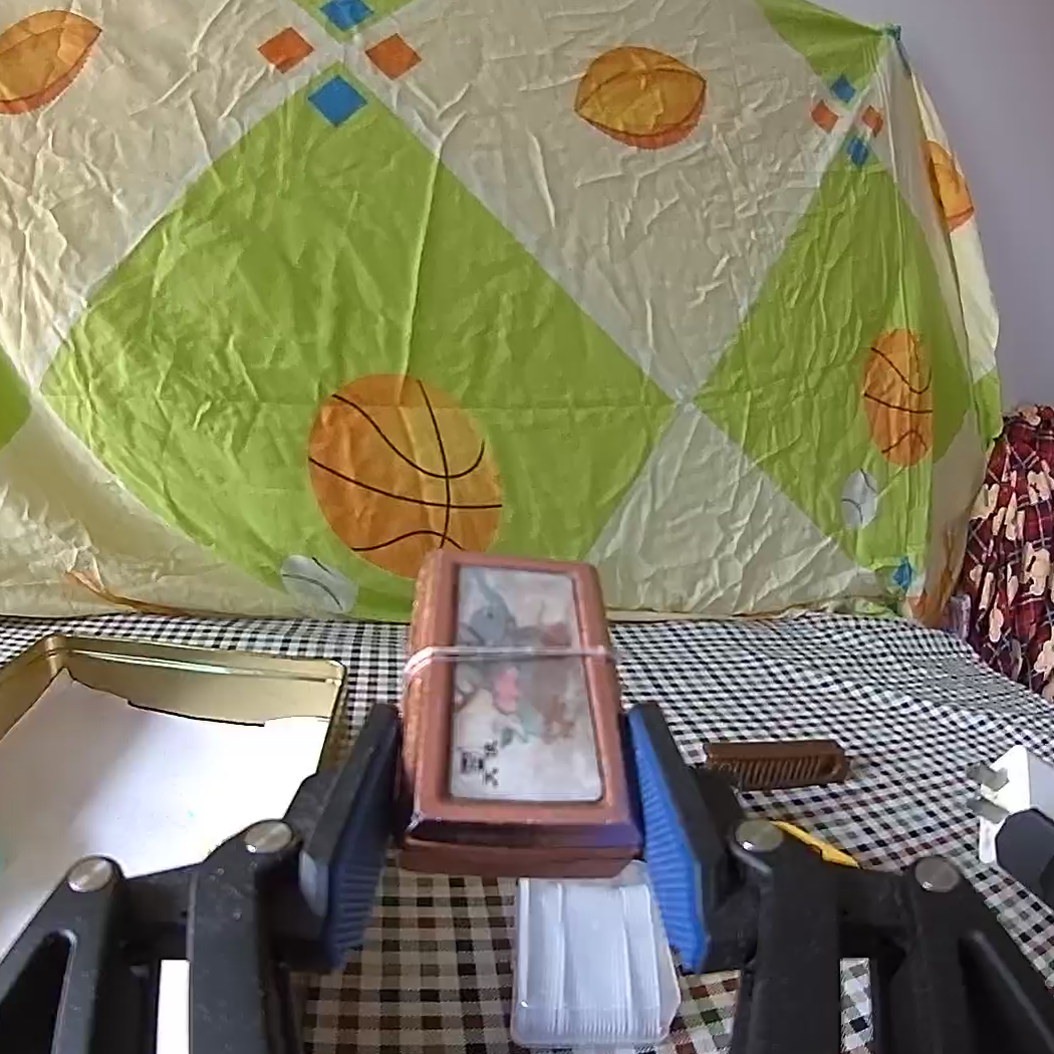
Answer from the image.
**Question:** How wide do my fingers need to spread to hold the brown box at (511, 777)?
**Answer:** 4.0 cm.

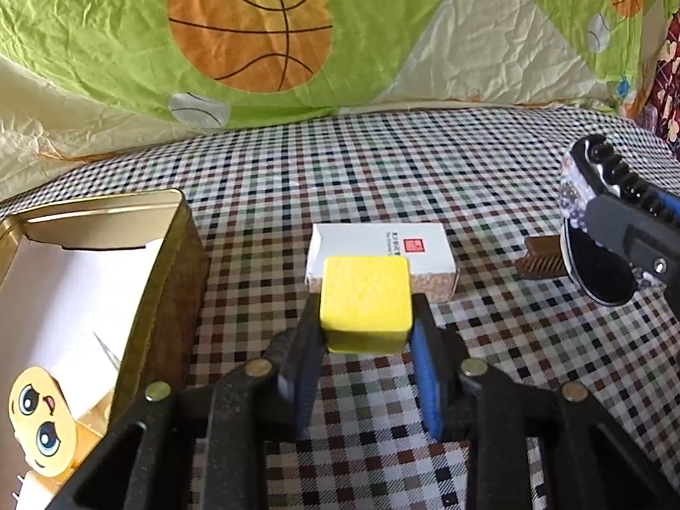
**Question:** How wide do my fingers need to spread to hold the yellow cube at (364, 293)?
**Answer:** 2.9 cm.

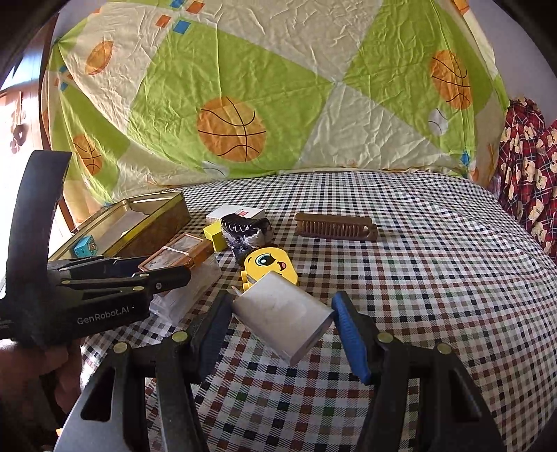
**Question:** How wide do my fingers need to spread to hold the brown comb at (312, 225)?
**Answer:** 2.7 cm.

